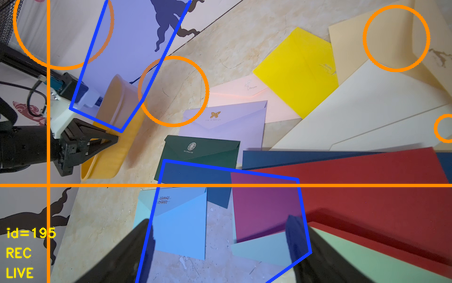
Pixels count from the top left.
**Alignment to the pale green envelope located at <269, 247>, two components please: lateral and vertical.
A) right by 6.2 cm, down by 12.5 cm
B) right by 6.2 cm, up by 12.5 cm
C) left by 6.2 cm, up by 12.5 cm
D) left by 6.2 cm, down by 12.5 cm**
A) right by 6.2 cm, down by 12.5 cm

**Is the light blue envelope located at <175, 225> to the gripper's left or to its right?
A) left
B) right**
A) left

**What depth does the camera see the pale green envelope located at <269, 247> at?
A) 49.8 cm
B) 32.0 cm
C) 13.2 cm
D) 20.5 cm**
D) 20.5 cm

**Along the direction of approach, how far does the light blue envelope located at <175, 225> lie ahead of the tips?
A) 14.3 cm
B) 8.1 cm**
A) 14.3 cm

